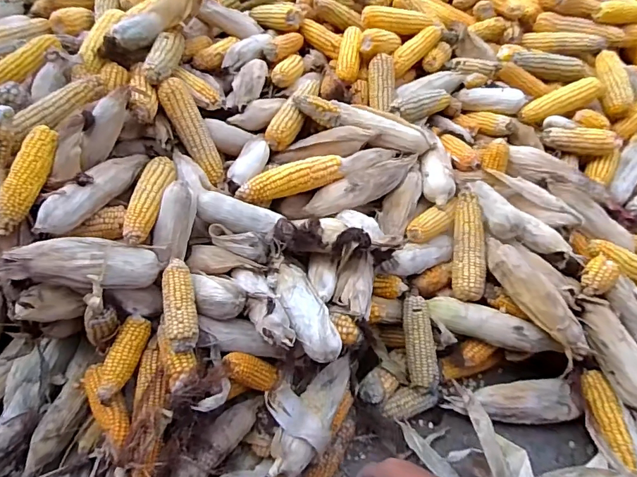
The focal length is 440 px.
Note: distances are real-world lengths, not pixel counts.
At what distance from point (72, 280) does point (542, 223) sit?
2.537 ft

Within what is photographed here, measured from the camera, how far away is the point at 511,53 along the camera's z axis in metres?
1.05

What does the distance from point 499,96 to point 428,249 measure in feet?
1.43

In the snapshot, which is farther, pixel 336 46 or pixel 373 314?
pixel 336 46

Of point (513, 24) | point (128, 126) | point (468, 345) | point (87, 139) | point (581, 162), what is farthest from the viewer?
point (513, 24)

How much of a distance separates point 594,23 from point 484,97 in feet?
1.04

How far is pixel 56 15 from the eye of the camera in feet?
2.76

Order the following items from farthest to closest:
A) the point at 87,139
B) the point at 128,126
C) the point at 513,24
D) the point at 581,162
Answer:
the point at 513,24 > the point at 581,162 > the point at 128,126 > the point at 87,139

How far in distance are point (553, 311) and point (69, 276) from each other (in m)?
0.71

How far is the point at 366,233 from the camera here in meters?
0.67

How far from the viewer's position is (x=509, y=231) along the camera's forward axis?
0.78m

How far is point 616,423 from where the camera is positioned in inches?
28.74

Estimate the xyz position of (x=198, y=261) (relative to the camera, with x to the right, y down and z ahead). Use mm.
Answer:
(-187, 36, 666)

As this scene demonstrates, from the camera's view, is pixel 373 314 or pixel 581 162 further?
pixel 581 162

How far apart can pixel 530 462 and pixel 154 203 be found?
0.72 m

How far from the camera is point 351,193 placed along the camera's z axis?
0.77 m

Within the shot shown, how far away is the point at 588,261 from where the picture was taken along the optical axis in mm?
773

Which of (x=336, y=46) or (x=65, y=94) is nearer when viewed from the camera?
(x=65, y=94)

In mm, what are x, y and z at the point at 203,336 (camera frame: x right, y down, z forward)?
(-164, 140, 612)

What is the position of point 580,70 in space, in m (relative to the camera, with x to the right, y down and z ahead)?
(0.583, -0.378, 1.047)

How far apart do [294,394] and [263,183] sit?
0.34 meters

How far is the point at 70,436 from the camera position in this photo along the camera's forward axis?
60.4 centimetres

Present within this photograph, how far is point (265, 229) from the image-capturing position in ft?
2.21
